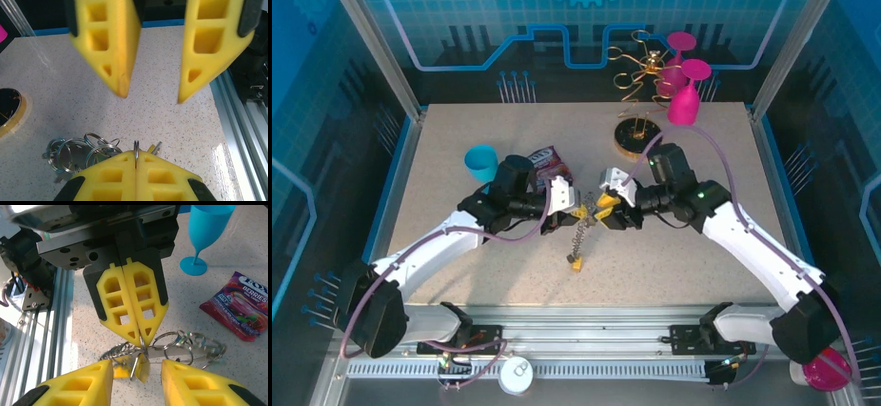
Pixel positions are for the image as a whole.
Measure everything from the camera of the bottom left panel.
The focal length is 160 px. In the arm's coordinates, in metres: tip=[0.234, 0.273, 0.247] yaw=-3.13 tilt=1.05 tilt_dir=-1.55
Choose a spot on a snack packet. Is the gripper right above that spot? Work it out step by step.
Snack packet: pixel (243, 305)
Spot straight below the gripper: (140, 400)
Offset right in the picture: about 0.226 m
Offset up in the picture: about 0.173 m
Picture right, in the arm's axes = (cos(yaw), sin(yaw)) = (cos(-3.13), sin(-3.13)) = (-1.000, -0.012)
Picture up, in the arm's axes = (-sin(yaw), cos(yaw)) = (0.012, -1.000)
Move = offset right * picture right + offset up * picture up = 0.226 * (-1.000, -0.012) + 0.173 * (0.012, -1.000) = (-0.224, -0.176) m
Goal = tip + move = (0.234, 0.273) + (-0.224, -0.176) = (0.010, 0.097) m
Length of the move = sqrt((-0.224)^2 + (-0.176)^2) = 0.285 m
Lined up (within 0.02 m)? 0.285 >= 0.02, so no
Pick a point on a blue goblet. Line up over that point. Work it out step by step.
Blue goblet: pixel (205, 230)
Spot straight below the gripper: (140, 400)
Offset right in the picture: about 0.140 m
Offset up in the picture: about 0.290 m
Picture right, in the arm's axes = (cos(yaw), sin(yaw)) = (cos(-3.13), sin(-3.13)) = (-1.000, -0.012)
Picture up, in the arm's axes = (-sin(yaw), cos(yaw)) = (0.012, -1.000)
Move = offset right * picture right + offset up * picture up = 0.140 * (-1.000, -0.012) + 0.290 * (0.012, -1.000) = (-0.137, -0.292) m
Goal = tip + move = (0.234, 0.273) + (-0.137, -0.292) = (0.097, -0.019) m
Length of the move = sqrt((-0.137)^2 + (-0.292)^2) = 0.323 m
Lined up already (within 0.02 m)? 0.323 >= 0.02, so no
